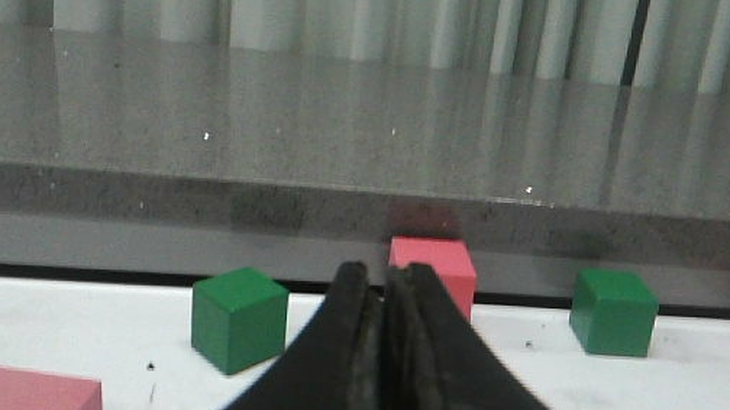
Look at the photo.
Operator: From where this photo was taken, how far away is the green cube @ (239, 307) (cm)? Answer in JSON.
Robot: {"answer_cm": 47.0}
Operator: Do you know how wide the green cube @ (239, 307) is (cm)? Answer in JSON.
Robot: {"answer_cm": 6.4}
